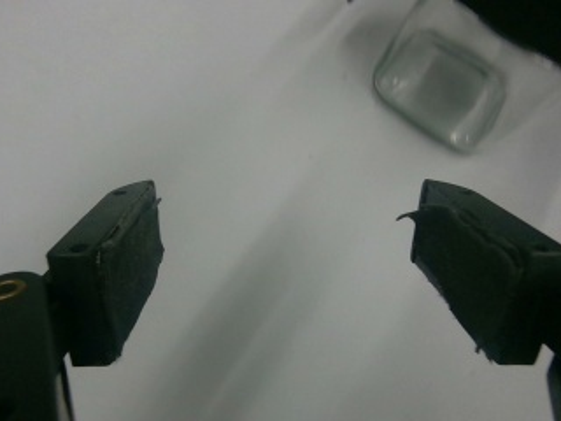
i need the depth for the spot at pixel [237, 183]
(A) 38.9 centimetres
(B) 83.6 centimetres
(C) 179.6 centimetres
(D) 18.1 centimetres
D
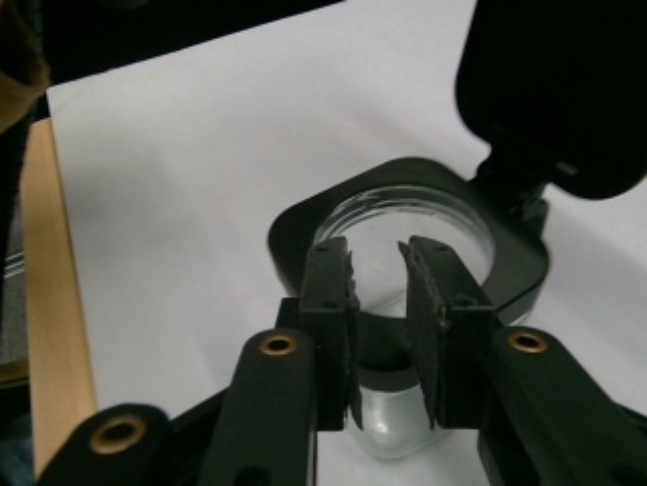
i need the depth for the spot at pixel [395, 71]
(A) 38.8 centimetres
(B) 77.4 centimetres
A
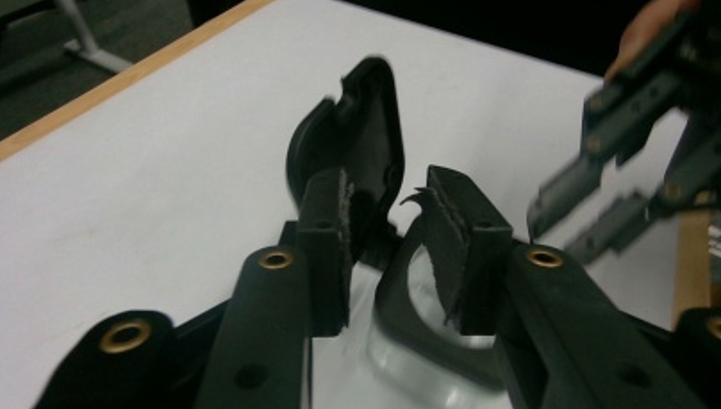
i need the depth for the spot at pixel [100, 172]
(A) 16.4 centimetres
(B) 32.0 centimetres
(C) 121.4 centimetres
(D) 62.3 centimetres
B
